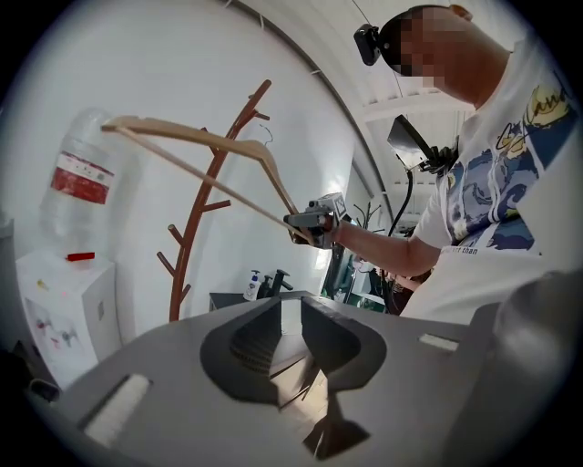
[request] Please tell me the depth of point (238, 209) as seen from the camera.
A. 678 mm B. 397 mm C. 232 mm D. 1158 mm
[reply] A. 678 mm
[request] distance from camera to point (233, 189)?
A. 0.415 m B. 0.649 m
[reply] B. 0.649 m
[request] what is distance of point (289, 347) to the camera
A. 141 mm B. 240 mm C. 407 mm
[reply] C. 407 mm
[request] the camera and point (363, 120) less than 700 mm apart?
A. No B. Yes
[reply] A. No
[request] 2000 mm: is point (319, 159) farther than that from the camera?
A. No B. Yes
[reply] A. No
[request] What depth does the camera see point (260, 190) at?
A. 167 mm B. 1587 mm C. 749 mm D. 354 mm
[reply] C. 749 mm
